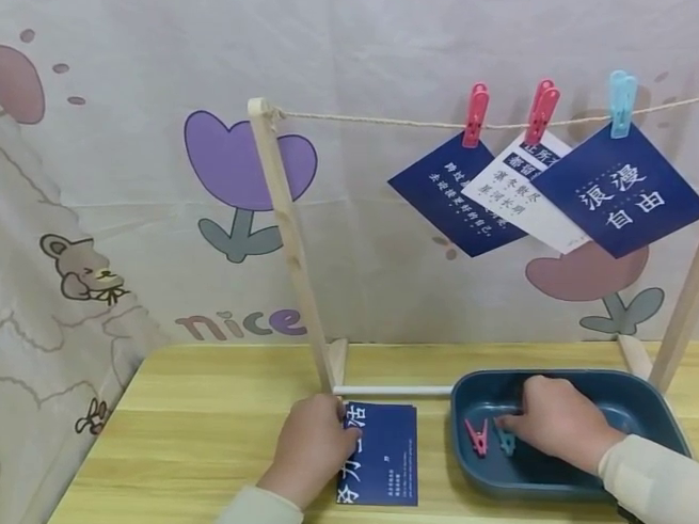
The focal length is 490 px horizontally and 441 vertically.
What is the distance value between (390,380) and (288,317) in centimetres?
18.2

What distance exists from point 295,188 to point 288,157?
40 millimetres

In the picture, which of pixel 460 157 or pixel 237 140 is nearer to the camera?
pixel 460 157

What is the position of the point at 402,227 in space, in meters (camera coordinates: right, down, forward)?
(0.065, -0.047, 0.599)

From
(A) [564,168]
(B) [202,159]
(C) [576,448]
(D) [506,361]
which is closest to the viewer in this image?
(A) [564,168]

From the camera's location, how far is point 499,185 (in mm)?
455

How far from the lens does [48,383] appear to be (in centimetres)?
61.9

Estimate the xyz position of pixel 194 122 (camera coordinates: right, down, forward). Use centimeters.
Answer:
(-16.0, -16.1, 51.8)

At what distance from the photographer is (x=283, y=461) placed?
52.3cm

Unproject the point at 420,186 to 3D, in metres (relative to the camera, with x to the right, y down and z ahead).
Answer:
(0.068, -0.079, 0.467)

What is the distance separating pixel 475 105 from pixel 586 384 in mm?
429

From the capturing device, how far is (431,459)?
60.9 cm

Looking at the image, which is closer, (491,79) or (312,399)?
(491,79)

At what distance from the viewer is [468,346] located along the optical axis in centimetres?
75.5

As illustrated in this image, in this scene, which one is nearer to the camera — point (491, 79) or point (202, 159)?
point (491, 79)

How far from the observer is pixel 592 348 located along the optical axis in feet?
2.304

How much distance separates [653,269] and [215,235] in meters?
0.564

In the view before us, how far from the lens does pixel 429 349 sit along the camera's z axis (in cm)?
76.0

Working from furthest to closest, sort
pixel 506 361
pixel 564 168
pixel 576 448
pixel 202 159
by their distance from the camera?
pixel 506 361, pixel 202 159, pixel 576 448, pixel 564 168

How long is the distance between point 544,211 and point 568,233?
4.1 cm

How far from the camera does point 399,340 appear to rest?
0.775 metres

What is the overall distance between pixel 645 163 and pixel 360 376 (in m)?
0.477

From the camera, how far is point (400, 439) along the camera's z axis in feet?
2.063
